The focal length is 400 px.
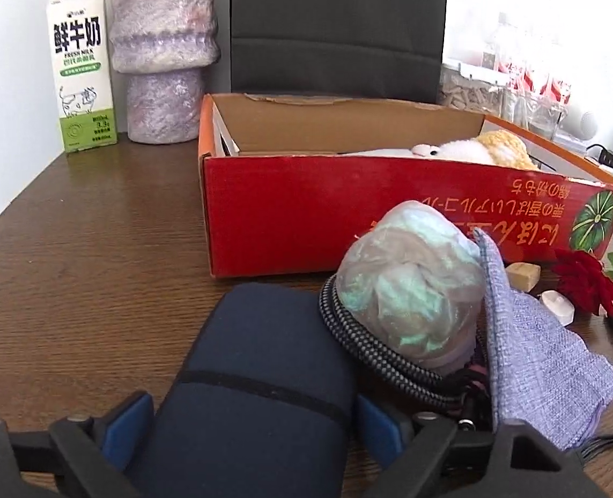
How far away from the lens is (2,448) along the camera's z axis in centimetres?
6.0

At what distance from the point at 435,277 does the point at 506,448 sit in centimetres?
7.2

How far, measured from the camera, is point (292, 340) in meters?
0.150

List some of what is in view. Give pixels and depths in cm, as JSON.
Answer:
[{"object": "red box", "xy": [366, 208], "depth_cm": 21.0}, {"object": "navy pouch", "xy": [258, 391], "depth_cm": 12.7}]

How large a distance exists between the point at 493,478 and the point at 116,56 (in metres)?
0.497

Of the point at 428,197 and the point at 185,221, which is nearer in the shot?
the point at 428,197

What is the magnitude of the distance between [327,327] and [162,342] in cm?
8.5

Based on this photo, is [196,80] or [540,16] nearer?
[196,80]

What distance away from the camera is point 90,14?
36.8cm

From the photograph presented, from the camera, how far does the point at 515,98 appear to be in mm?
467

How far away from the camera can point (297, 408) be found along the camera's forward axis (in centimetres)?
12.4

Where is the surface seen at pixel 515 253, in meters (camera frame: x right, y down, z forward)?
(0.146, -0.001, 0.253)

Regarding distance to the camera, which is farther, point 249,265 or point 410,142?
point 410,142

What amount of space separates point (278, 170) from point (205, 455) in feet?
0.427

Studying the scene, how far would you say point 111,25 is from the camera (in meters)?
0.397

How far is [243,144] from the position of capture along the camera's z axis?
40.2cm

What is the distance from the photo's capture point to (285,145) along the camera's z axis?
1.353 ft

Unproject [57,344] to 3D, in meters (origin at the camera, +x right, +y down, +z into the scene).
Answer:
(-0.129, 0.047, 0.174)
